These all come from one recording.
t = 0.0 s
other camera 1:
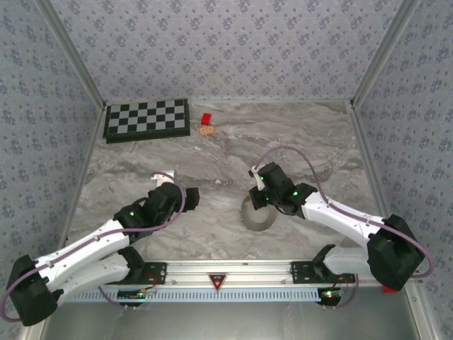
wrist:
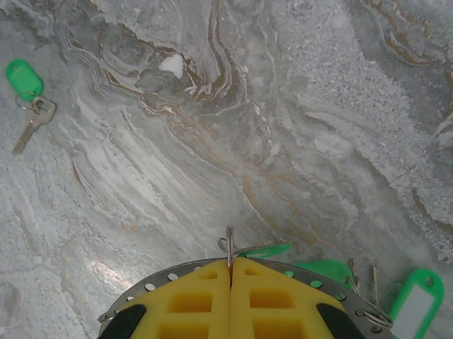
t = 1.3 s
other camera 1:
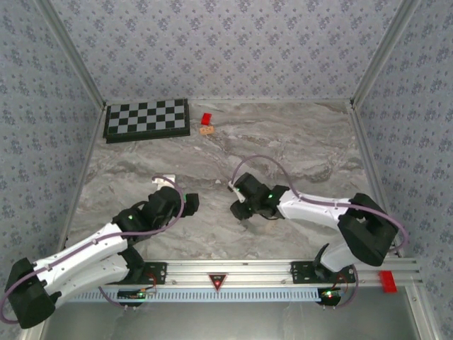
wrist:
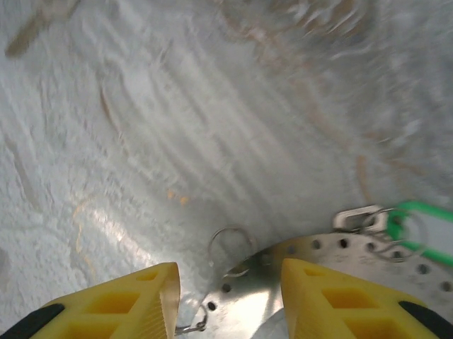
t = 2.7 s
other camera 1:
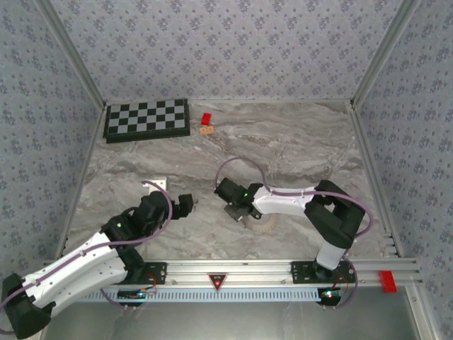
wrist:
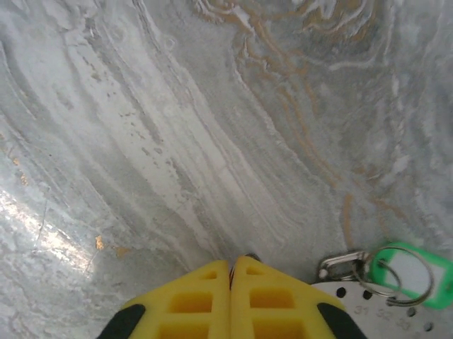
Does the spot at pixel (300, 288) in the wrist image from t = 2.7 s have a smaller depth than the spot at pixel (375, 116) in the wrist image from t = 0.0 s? yes
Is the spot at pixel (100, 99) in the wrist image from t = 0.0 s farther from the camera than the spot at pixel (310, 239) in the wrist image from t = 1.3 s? yes
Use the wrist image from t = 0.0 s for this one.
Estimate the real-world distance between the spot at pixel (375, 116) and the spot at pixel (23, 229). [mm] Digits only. 269
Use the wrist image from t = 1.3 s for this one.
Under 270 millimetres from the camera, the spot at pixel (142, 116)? yes
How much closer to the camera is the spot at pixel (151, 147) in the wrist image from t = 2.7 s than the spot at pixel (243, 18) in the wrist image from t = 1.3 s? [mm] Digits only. 46
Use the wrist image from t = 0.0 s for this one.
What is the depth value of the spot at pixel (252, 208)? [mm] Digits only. 182
